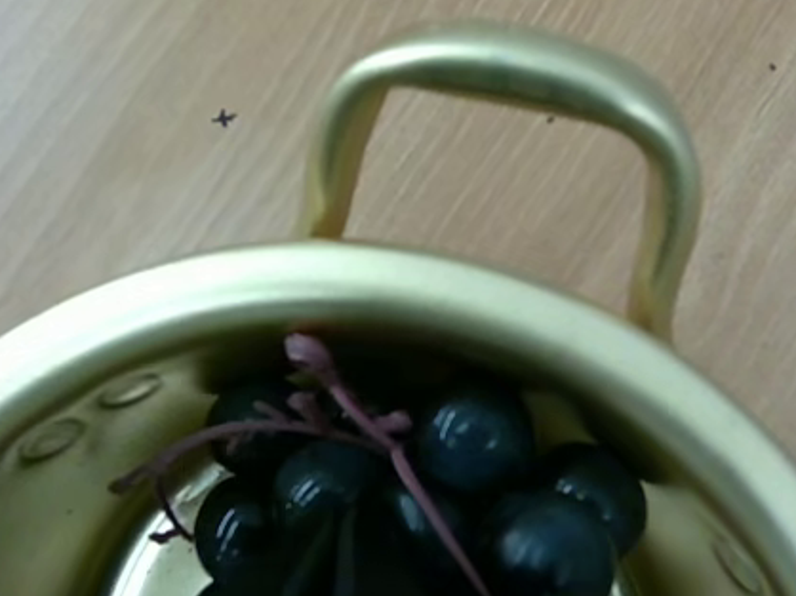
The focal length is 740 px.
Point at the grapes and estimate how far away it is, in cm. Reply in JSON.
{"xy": [480, 450], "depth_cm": 10.8}
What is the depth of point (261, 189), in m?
0.18
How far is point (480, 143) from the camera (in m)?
0.18
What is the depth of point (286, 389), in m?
0.12
